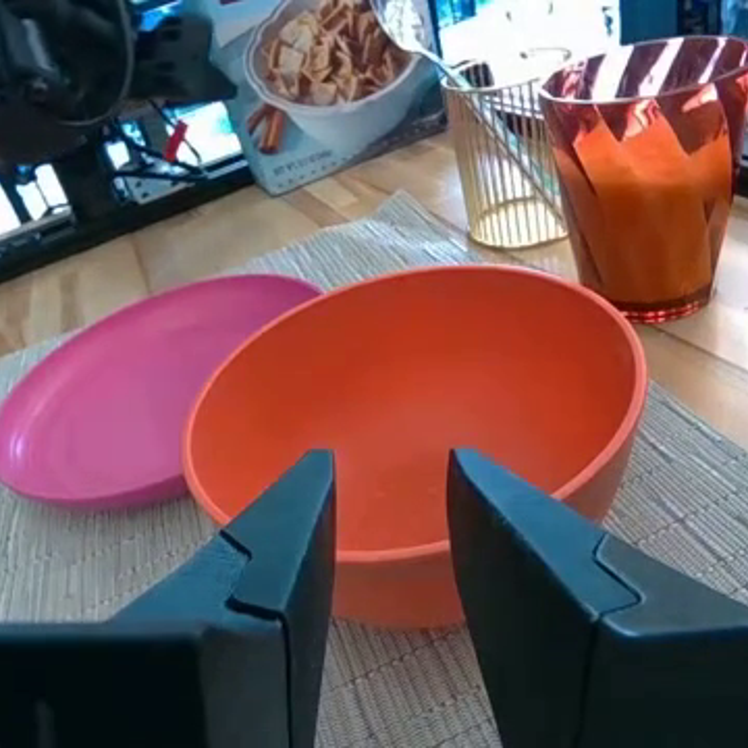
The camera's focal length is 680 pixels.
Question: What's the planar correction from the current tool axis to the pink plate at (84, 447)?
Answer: To line the gripper up with the pink plate at (84, 447) in its own frame, it should move 15.5 cm to the left and 11.1 cm down.

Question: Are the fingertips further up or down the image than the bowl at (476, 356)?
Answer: The fingertips are further down in the image.

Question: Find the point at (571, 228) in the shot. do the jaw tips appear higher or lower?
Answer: In the shot, the jaw tips appear lower than the point at (571, 228).

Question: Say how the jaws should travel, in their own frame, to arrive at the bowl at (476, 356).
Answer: Using the gripper's own axes, the move from the fingertips to the bowl at (476, 356) is 4.4 cm to the right, 3.5 cm down and 17.1 cm forward.

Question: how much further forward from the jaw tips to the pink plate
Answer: About 23.8 cm.

